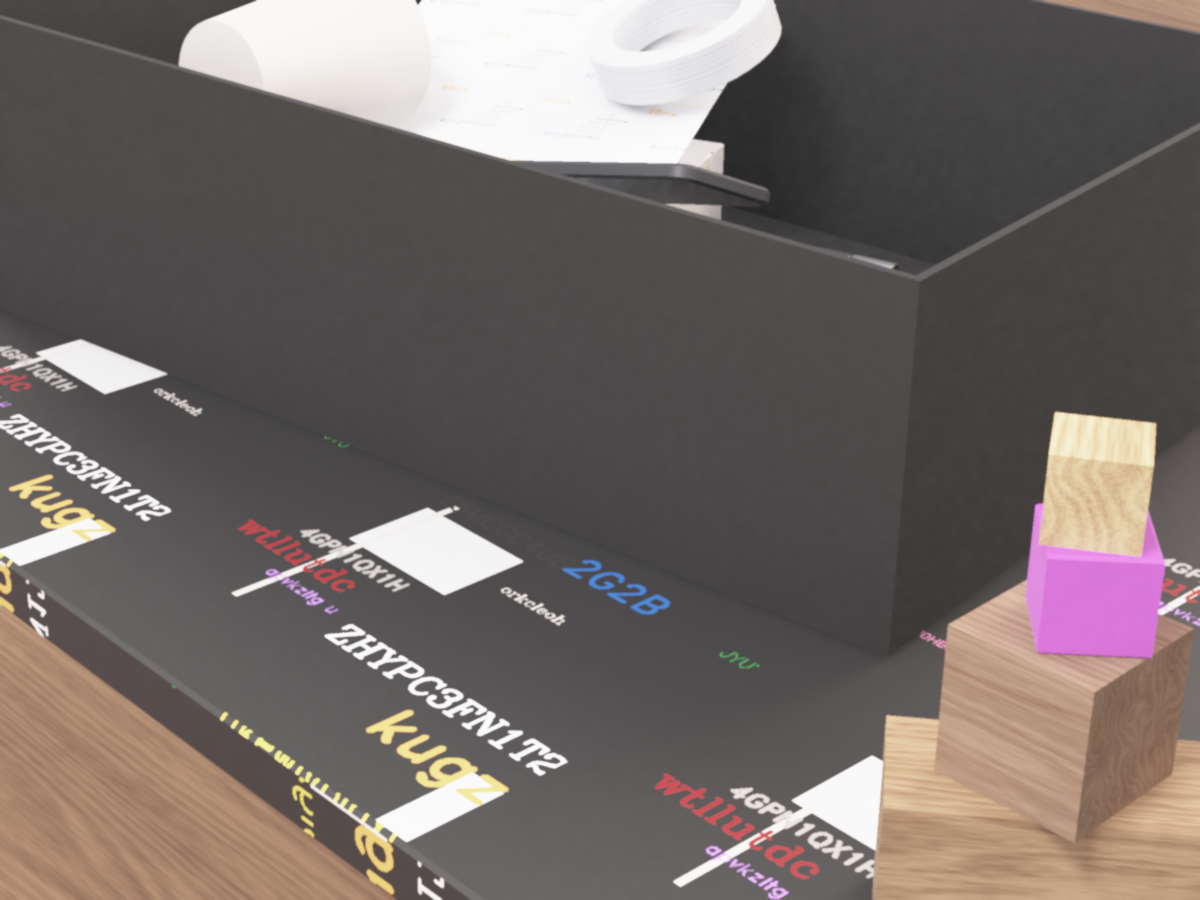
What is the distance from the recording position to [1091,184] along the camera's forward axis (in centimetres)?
100.4

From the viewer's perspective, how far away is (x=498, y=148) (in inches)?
49.43

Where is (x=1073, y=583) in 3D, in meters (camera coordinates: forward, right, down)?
(0.729, 0.149, 0.042)

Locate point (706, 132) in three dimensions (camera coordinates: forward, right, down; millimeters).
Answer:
(1447, 66, -198)

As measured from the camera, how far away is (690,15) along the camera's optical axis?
1.315 meters

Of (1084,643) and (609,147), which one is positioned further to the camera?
(609,147)

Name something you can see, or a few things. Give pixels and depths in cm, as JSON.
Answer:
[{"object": "cup", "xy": [322, 53], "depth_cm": 119.1}]

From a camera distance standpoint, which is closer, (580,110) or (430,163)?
(430,163)

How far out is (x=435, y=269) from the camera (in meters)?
1.067

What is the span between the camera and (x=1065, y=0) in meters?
5.052

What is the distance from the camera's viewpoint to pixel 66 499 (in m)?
1.094

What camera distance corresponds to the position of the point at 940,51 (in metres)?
1.321

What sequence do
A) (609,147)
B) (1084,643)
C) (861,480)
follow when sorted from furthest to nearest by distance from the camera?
1. (609,147)
2. (861,480)
3. (1084,643)

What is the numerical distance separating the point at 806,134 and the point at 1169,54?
244 mm

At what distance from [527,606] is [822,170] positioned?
0.486 meters

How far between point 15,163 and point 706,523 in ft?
1.523

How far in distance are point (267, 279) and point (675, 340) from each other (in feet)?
0.829

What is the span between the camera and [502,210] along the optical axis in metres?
1.028
